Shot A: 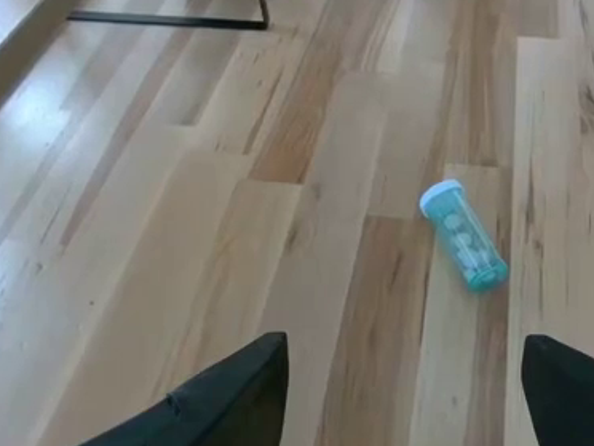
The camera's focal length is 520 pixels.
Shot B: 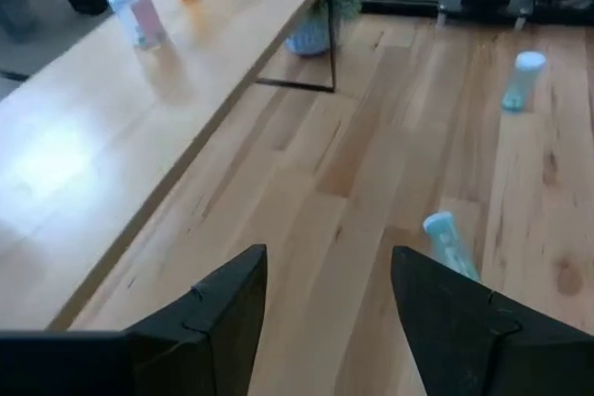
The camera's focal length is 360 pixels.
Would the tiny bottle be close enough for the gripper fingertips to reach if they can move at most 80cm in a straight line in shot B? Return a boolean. true
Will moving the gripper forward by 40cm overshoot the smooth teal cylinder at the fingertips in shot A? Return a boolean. true
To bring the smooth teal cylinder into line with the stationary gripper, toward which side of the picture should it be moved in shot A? left
